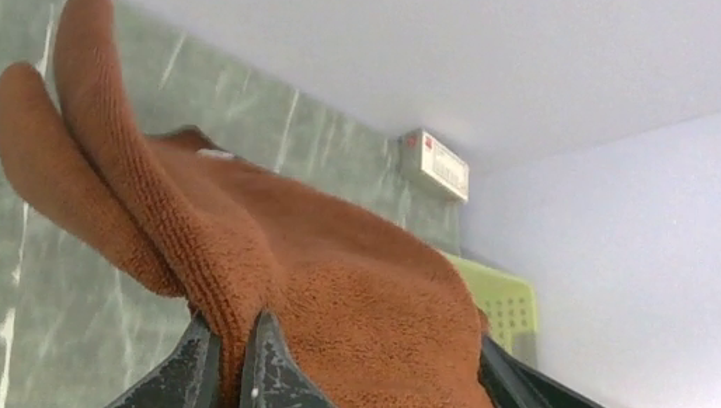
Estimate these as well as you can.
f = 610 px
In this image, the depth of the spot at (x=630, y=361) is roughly 29.8 inches.
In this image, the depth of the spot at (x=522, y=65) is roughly 25.8 inches.
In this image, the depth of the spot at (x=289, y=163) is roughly 24.6 inches.
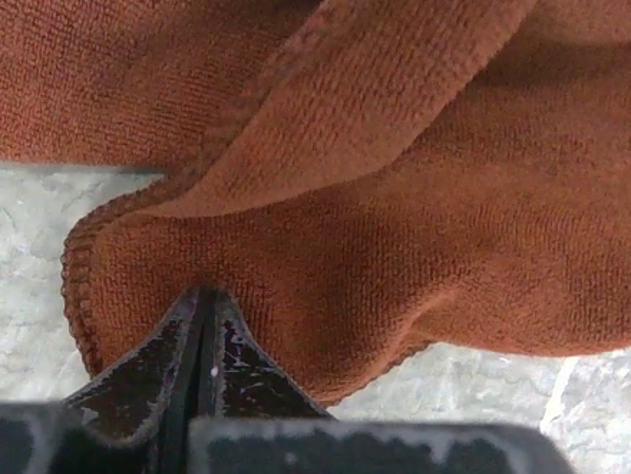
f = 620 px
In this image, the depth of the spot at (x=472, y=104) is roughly 5.8 inches.
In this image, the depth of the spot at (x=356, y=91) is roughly 4.3 inches.
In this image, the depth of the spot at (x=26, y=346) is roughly 5.4 inches.
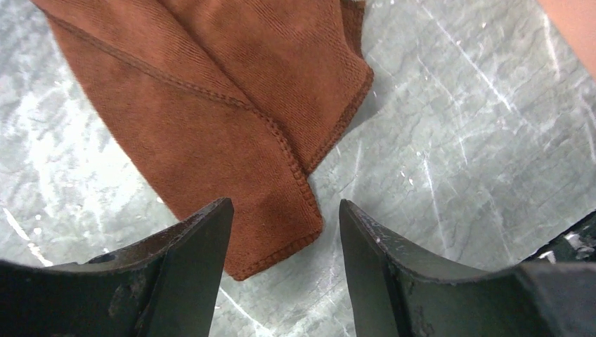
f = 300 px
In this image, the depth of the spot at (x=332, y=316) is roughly 7.3 inches.
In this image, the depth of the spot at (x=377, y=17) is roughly 7.1 inches.
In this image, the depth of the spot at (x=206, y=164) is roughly 7.2 inches.
